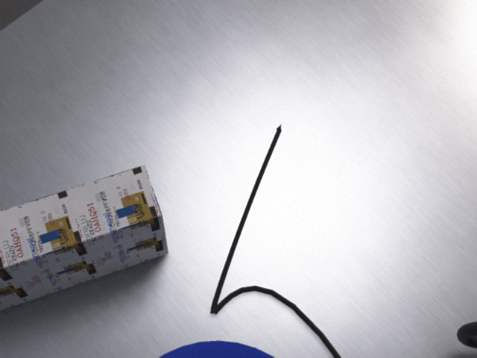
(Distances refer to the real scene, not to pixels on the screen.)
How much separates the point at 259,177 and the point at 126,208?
0.482 feet

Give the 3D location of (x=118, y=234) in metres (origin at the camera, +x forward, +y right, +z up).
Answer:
(0.568, -0.083, -0.038)

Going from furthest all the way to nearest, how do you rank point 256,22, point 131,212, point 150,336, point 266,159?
point 256,22, point 266,159, point 150,336, point 131,212

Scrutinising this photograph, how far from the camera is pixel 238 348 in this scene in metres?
0.62

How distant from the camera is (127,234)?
57.5 cm

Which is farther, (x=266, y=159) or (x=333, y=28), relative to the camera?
(x=333, y=28)

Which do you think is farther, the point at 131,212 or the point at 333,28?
the point at 333,28

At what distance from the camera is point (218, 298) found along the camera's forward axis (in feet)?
2.10

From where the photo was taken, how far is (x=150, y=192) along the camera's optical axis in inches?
22.45

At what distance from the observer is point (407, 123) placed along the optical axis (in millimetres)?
703

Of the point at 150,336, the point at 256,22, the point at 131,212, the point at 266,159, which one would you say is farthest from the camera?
the point at 256,22

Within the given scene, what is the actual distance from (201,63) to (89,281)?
213mm

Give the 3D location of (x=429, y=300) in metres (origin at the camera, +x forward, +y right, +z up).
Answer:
(0.649, 0.151, -0.096)

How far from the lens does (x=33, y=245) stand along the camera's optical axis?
554 millimetres

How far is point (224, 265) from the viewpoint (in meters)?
0.65

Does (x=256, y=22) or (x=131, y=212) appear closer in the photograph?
(x=131, y=212)

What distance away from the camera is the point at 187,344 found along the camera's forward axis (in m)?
0.62

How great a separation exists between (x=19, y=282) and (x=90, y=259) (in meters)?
0.05

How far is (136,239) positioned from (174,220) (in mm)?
76

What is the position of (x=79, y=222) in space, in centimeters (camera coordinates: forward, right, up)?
(56.1, -10.8, -3.0)

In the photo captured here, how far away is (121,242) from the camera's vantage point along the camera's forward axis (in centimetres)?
58.5

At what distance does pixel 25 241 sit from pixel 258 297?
0.19 m

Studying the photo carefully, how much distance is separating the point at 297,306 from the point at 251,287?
0.04 meters
